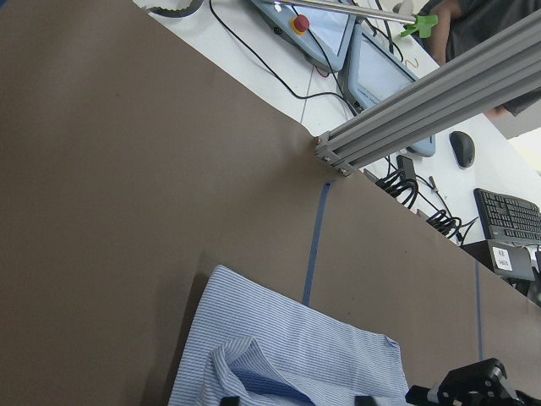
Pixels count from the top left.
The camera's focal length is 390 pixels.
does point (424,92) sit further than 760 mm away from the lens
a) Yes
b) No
b) No
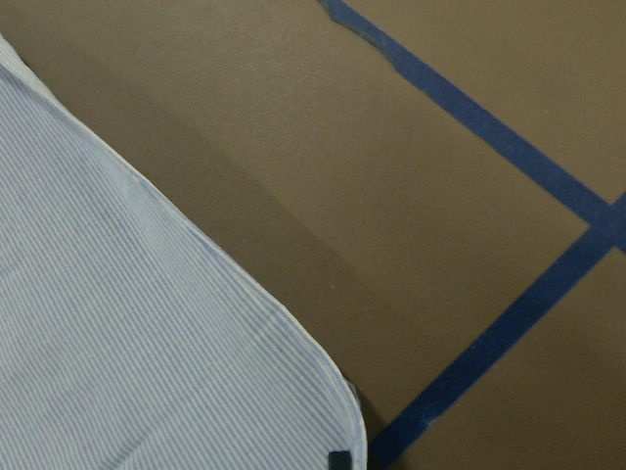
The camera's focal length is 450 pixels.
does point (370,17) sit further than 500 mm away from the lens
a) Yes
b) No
b) No
